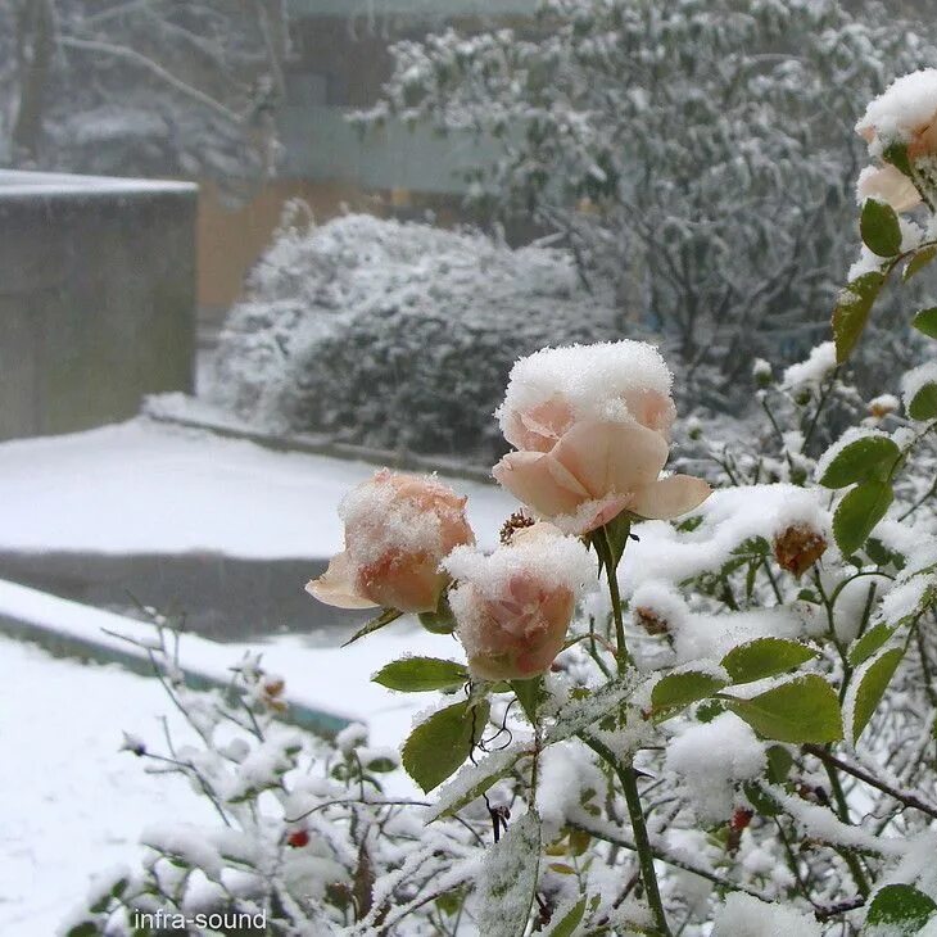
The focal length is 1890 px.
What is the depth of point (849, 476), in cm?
82.1
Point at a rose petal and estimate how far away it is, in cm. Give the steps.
Location: (611, 456)
Opposite edges: (552, 455), (665, 457)
Size in the image = sqrt((665 - 552)^2 + (457 - 455)^2) = 113 px
Real size ≈ 4.0 cm
Depth = focal length * real size / size in the image = 1890 * 4.0 / 113 = 66.9 cm
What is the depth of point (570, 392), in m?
0.677
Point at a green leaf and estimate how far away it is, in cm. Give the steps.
Location: (510, 879)
Opposite edges: (496, 936), (532, 808)
Size in the image = sqrt((532 - 496)^2 + (936 - 808)^2) = 133 px
Real size ≈ 4.6 cm
Depth = focal length * real size / size in the image = 1890 * 4.6 / 133 = 65.4 cm
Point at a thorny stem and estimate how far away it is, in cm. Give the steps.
Location: (637, 829)
Opposite edges: (587, 734), (668, 935)
Size in the image = sqrt((668 - 587)^2 + (935 - 734)^2) = 217 px
Real size ≈ 7.8 cm
Depth = focal length * real size / size in the image = 1890 * 7.8 / 217 = 67.9 cm
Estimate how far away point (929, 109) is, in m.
0.852
